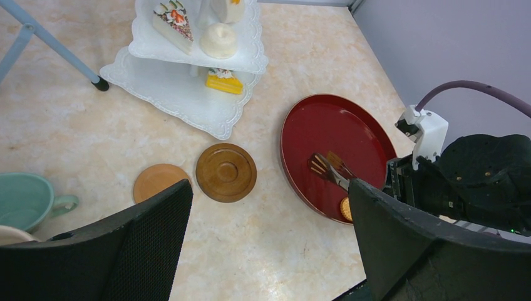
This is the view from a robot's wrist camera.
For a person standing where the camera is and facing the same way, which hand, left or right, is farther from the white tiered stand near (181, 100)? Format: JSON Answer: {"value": "right"}
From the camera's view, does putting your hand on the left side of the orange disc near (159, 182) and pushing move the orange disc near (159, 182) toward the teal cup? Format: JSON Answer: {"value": "no"}
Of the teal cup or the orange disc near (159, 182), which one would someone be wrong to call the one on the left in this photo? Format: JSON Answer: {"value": "the orange disc"}
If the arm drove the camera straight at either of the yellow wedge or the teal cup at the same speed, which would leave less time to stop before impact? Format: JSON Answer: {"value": "the teal cup"}
